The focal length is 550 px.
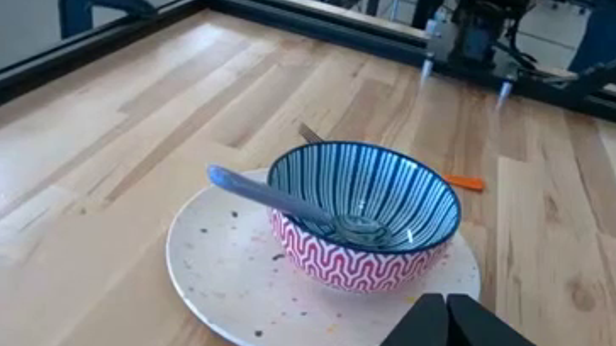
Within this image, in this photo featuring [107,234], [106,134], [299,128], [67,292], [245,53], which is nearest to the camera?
[67,292]

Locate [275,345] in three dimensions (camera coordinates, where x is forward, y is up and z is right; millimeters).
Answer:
(299, -94, -17)

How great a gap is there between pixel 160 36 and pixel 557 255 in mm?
492

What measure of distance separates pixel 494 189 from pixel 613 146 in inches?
9.32

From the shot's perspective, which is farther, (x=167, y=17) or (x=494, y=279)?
(x=167, y=17)

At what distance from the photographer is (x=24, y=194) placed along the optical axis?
39.1 cm

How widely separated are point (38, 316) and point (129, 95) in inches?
10.58

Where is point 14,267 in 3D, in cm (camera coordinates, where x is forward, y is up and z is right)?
(33.4, -5.4, -16.1)

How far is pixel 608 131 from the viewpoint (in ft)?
2.14

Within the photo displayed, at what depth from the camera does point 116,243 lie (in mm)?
360

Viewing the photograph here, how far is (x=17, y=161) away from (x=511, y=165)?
0.41 m

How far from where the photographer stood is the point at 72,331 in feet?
0.98

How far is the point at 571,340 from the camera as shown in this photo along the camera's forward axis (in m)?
0.33

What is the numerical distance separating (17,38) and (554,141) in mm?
2987

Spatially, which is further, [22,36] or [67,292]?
[22,36]

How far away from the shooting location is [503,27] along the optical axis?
0.68 meters

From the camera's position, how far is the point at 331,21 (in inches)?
31.39

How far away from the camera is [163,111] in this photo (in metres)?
0.52

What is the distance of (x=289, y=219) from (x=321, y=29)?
19.68 inches

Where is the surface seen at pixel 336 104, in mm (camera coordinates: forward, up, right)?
(587, 71, 32)

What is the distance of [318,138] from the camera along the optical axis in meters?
0.52

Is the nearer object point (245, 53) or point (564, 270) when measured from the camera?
point (564, 270)

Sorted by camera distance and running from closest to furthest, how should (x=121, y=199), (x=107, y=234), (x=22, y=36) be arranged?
(x=107, y=234), (x=121, y=199), (x=22, y=36)
